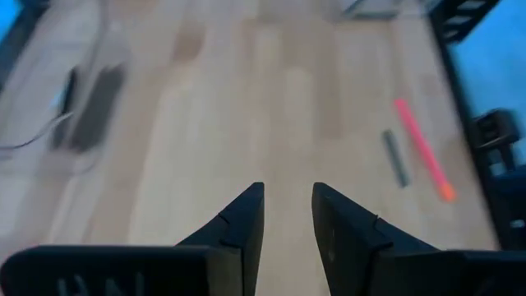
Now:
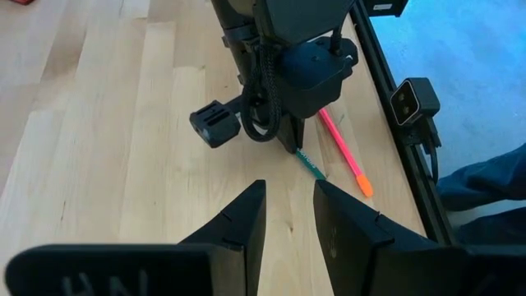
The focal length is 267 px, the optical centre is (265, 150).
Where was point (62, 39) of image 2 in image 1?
[185, 30]
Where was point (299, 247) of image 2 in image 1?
hidden
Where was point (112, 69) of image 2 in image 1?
[230, 63]
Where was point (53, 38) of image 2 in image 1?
[177, 28]
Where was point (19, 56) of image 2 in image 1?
[150, 41]
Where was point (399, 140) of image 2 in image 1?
[476, 158]
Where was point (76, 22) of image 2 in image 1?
[196, 16]
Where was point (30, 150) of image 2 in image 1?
[167, 124]
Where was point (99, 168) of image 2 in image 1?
[226, 147]
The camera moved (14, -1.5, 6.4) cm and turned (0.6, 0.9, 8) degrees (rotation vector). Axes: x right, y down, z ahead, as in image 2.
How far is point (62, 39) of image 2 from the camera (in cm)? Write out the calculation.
Match in image 1: (185, 30)
Lens distortion: small
With the camera's turn undone = (185, 30) rotated by (-0.6, -0.9, -8) degrees = (165, 45)
Shift in x = 165 - 62 = 103 px
Pixels from centre = 165 - 265 = -100 px
Depth = (focal length · move right - pixels from centre · move ahead) / shift = (267 · 14 - (-100) · 6.4) / 103 = (3738 - (-640)) / 103 = 4378 / 103 = 42.5 cm
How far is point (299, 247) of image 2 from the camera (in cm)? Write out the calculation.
Match in image 1: hidden, so can't triangulate
Estimated depth ≈ 28.3 cm
